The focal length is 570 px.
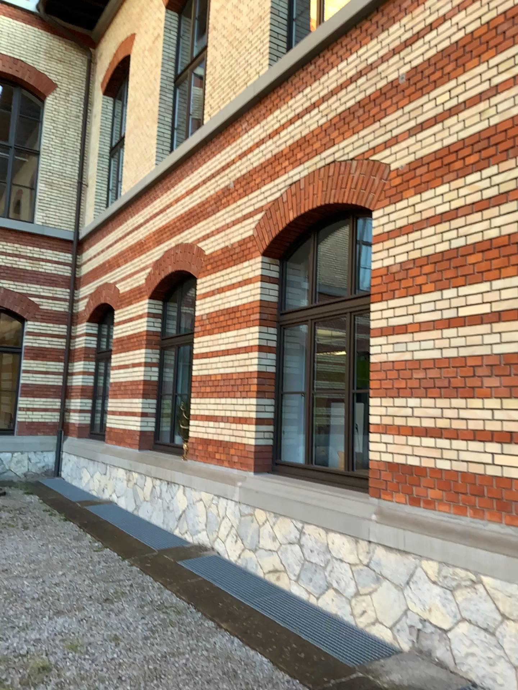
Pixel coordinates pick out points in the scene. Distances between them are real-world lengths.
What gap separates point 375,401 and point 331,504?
95 centimetres

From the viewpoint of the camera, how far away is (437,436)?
13.2ft

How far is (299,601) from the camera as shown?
15.3 feet

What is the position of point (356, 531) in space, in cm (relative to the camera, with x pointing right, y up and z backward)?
(76, -150, -443)

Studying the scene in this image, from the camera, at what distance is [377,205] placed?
4.75 m

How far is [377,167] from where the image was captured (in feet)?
15.7

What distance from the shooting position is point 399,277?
4.47 metres

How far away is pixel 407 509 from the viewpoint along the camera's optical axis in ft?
13.7

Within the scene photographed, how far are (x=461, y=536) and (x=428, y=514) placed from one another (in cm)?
28

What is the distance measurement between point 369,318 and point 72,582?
3.42 metres

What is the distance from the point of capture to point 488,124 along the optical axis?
3.91 metres

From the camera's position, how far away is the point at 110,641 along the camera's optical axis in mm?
3893

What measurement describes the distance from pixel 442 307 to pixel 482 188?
2.78 ft

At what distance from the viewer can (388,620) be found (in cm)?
409

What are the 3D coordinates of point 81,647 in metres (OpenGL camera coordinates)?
(-1.17, -2.05, -3.79)

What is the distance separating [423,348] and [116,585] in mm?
3301

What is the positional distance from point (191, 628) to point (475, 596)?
2.01 m

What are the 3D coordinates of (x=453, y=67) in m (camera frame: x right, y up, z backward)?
(1.44, 1.99, -4.21)
